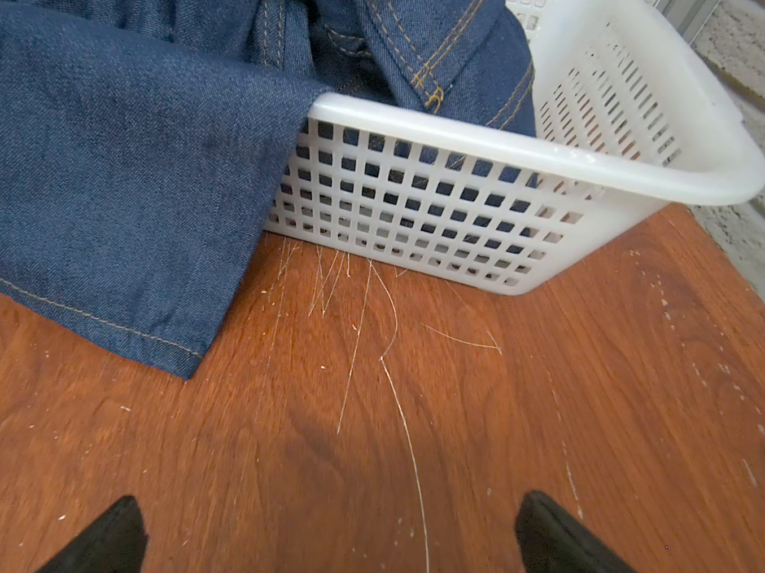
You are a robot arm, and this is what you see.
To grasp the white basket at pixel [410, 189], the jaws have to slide right.
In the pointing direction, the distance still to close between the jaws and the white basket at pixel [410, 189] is 11 cm.
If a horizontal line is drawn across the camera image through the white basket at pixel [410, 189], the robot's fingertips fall below it.
